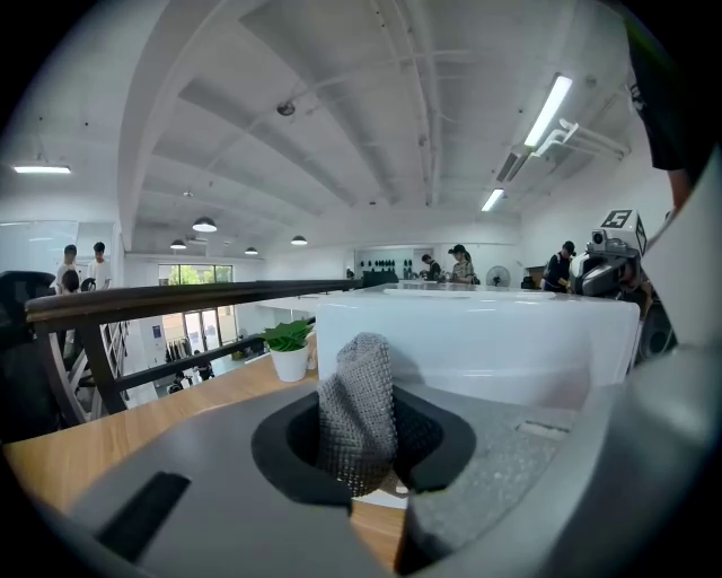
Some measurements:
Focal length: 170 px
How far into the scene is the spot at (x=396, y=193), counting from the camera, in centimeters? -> Looks like 492.5 centimeters.
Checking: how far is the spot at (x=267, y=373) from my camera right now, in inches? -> Looks like 17.8 inches.
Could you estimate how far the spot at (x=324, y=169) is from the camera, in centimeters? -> 381.0 centimeters.
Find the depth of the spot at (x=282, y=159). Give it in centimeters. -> Roughly 312.9 centimeters from the viewpoint.
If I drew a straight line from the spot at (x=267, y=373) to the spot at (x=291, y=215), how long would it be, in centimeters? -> I'd say 686.3 centimeters.
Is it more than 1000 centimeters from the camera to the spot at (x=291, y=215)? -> Nope.
